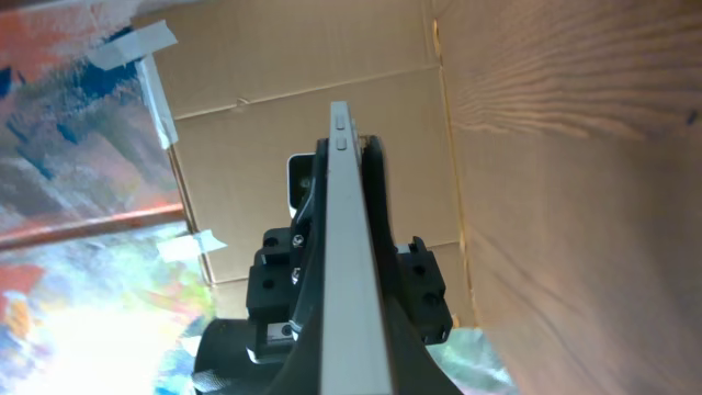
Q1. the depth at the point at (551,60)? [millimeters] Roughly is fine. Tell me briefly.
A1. Somewhere near 326 mm.

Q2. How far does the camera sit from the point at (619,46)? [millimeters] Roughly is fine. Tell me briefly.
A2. Roughly 242 mm from the viewpoint.

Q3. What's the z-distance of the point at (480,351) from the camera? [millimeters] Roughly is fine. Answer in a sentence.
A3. It's roughly 859 mm from the lens.

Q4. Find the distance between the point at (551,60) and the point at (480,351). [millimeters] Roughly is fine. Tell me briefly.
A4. About 745 mm.

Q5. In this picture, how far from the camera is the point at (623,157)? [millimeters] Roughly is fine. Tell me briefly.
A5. Looks like 258 mm.

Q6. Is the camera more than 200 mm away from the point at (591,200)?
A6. yes

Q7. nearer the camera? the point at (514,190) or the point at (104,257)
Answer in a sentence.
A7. The point at (514,190) is nearer.

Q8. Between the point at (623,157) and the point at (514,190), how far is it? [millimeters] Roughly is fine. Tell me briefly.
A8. Approximately 208 mm.

